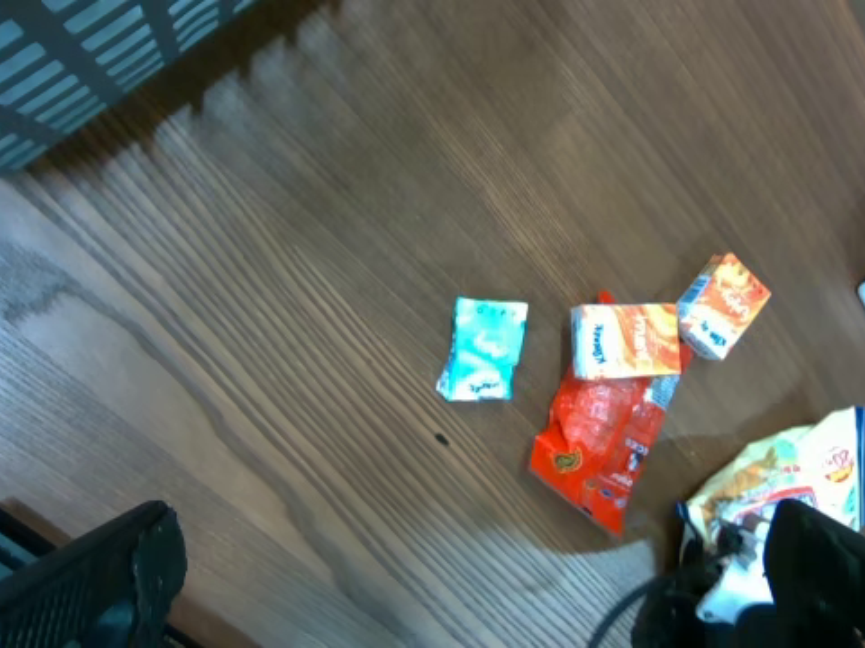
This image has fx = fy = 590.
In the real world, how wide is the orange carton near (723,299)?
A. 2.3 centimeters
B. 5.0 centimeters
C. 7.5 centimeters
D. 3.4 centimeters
C. 7.5 centimeters
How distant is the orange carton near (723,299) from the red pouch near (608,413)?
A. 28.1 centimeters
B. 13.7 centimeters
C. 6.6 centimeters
B. 13.7 centimeters
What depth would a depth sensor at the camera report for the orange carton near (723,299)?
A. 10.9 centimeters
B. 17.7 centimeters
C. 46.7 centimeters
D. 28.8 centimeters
C. 46.7 centimeters
